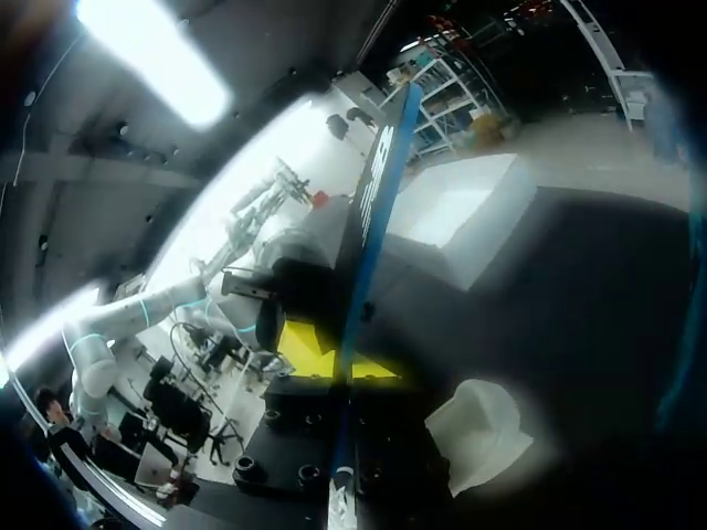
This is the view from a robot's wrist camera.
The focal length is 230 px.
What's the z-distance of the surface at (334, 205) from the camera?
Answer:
Approx. 2.4 meters.
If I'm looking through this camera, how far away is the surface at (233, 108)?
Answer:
Approx. 3.3 meters.
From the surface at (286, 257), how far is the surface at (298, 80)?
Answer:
Approx. 5.3 meters.
